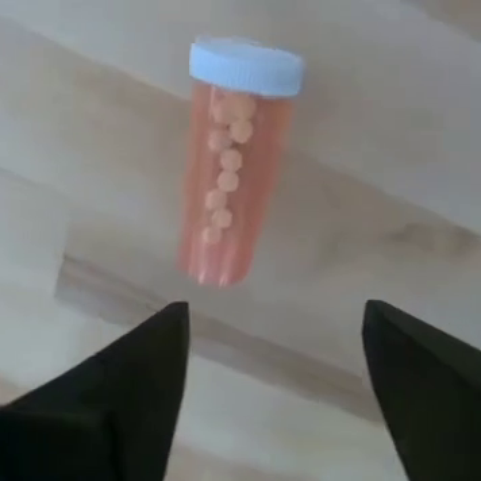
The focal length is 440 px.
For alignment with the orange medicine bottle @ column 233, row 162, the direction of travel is left.
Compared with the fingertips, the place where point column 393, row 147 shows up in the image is higher.
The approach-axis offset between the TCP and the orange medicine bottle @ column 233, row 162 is 1.9 centimeters.
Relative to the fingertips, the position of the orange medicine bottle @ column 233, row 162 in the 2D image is higher.
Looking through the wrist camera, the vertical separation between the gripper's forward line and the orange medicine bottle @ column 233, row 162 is 3.6 centimeters up.
